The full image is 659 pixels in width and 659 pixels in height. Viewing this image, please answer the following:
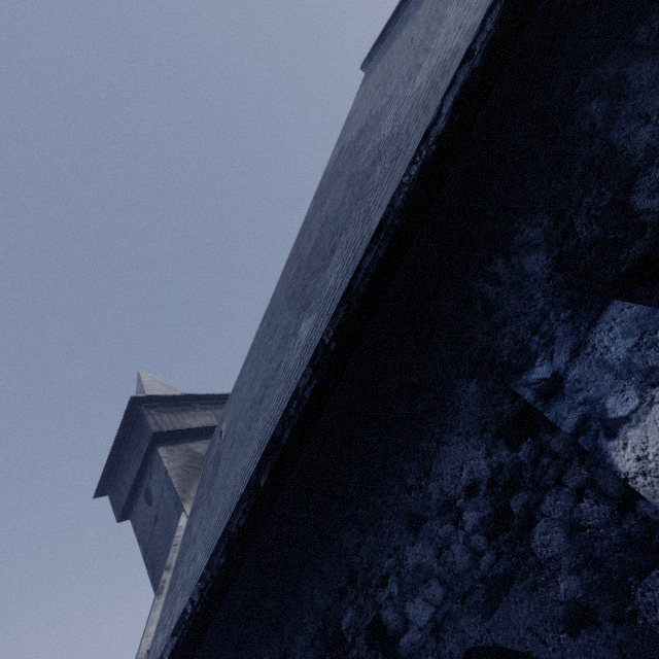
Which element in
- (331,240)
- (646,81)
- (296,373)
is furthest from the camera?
(331,240)

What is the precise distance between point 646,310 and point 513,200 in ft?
3.74

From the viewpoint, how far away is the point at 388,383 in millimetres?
2742

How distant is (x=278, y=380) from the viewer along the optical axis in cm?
458

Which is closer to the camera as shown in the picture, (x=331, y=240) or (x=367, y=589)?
(x=367, y=589)

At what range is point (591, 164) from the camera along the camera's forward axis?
202cm

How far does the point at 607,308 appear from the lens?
5.54 feet

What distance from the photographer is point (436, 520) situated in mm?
2389

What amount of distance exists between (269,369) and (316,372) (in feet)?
10.7

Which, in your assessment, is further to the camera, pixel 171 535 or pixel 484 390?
pixel 171 535

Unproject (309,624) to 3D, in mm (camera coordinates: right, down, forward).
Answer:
(-183, 2688, 3002)

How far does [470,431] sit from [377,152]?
11.6ft

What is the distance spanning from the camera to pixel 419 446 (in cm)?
252

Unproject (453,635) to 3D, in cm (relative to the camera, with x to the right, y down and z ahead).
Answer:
(84, 208, 224)

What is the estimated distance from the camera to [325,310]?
11.9ft

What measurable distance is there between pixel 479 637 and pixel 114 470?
526 inches

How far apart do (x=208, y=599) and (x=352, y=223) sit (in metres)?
4.28

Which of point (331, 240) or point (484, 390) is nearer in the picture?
point (484, 390)

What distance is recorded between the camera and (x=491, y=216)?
236 centimetres

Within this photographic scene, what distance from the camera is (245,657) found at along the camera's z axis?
3475 mm

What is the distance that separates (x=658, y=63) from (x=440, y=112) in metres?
1.18

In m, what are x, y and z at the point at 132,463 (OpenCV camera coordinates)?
(-6.62, 4.51, 11.05)

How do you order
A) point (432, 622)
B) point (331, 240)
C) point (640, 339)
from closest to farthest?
point (640, 339) < point (432, 622) < point (331, 240)
